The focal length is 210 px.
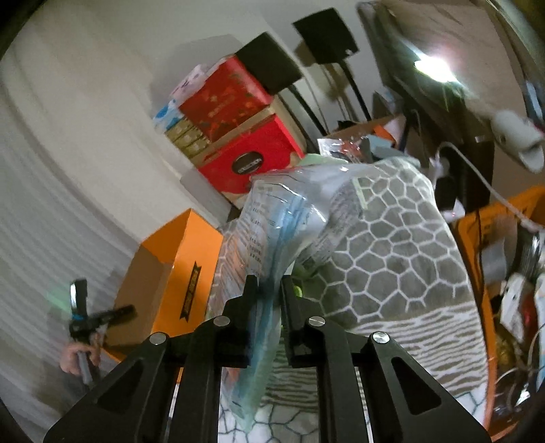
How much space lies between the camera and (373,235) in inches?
9.35

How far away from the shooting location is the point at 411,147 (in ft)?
1.636

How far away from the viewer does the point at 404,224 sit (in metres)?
0.218

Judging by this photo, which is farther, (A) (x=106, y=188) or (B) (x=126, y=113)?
(B) (x=126, y=113)

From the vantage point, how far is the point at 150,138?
66.3 cm

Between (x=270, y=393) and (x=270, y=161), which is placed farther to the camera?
(x=270, y=161)

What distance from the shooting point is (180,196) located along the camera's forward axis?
65.5cm

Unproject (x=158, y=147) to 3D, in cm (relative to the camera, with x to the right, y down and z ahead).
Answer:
(-42.4, -29.9, 69.2)

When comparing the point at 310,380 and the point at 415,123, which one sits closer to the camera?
the point at 310,380

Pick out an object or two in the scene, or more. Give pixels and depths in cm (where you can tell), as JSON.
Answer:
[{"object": "clear plastic packet", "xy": [272, 232]}, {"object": "grey patterned blanket", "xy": [402, 245], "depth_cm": 20.5}]

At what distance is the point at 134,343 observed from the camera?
35.6 centimetres

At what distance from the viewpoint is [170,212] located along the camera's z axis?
24.91 inches

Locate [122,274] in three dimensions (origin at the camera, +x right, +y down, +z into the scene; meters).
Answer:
(-0.480, 0.162, 0.554)

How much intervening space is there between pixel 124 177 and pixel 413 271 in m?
0.694

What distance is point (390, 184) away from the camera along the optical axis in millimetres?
267

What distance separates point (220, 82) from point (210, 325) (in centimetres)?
71.8

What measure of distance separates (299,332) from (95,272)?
2.261ft

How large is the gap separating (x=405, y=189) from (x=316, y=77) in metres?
0.884
